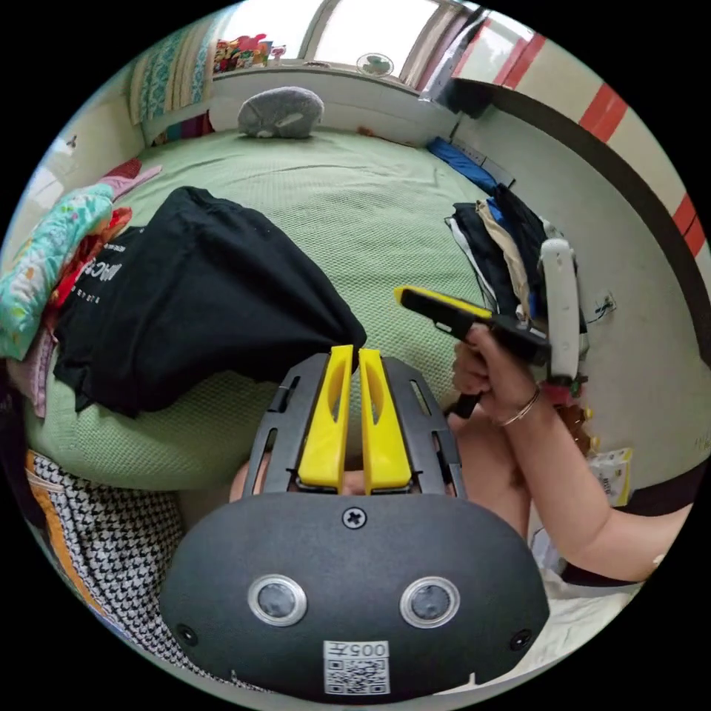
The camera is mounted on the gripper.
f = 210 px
* **point (193, 425) observed depth:** 20.3 cm
* **depth of point (424, 192):** 55.6 cm
* **range to point (385, 340):** 30.5 cm
* **camera-to-point (514, 266) distance:** 31.6 cm
* **camera-to-point (470, 281) distance:** 40.6 cm
* **depth to point (218, 427):** 21.5 cm
* **distance from camera to point (285, 222):** 34.4 cm
